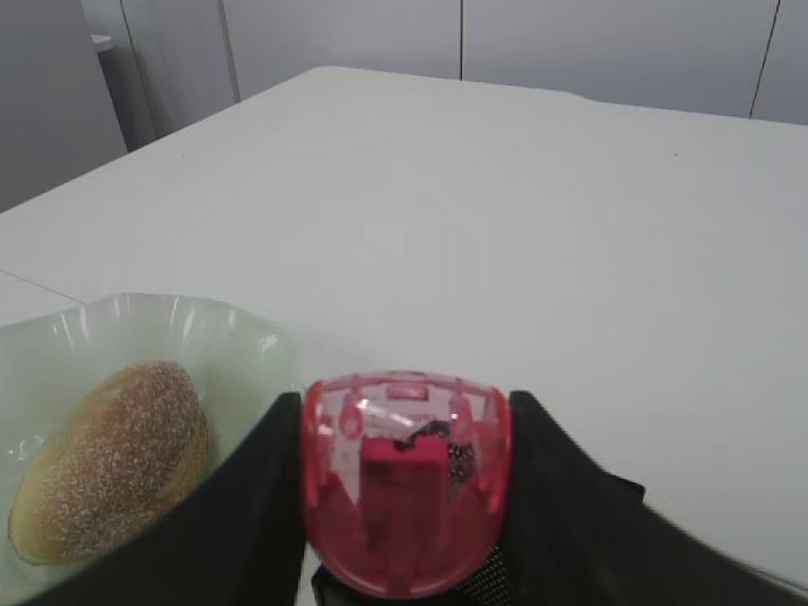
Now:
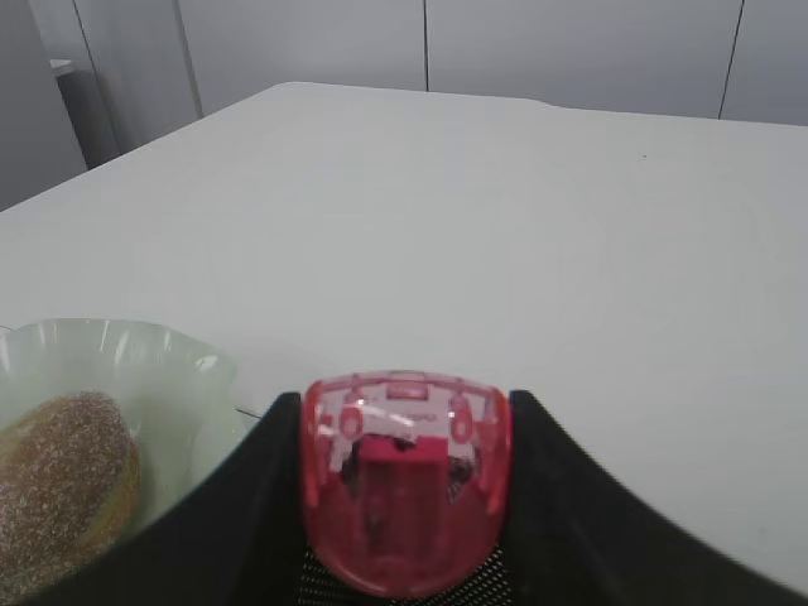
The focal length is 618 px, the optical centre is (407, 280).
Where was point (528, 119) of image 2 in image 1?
[561, 112]
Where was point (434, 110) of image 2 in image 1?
[469, 100]
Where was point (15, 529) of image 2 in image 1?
[111, 479]
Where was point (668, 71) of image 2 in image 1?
[702, 67]
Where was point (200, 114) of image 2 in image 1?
[237, 97]
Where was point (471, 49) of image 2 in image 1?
[506, 40]
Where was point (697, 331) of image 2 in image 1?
[721, 326]
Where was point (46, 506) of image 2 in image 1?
[136, 461]
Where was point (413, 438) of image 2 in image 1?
moved
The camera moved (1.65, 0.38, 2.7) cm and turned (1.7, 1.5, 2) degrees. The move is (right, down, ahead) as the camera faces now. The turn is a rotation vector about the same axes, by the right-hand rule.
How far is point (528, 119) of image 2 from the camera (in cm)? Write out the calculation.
Match in image 1: (561, 112)
Lens distortion: small
Corrected for the turn = (561, 112) rotated by (-1.7, -1.5, -2) degrees = (537, 128)
Parallax in x = 537 - 528 = 9 px, too small to triangulate
Estimated depth ≈ 76.2 cm
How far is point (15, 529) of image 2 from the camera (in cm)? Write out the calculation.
Match in image 1: (111, 479)
Lens distortion: small
Corrected for the turn = (111, 479) rotated by (-1.7, -1.5, -2) degrees = (95, 513)
Parallax in x = 95 - 15 = 80 px
Pixels from centre = 95 - 407 = -312 px
Depth = (focal length * move right - pixels from centre * move ahead) / parallax = (618 * 1.65 - (-312) * 2.7) / 80 = (1019.7 - (-842.4)) / 80 = 1862.1 / 80 = 23.3 cm
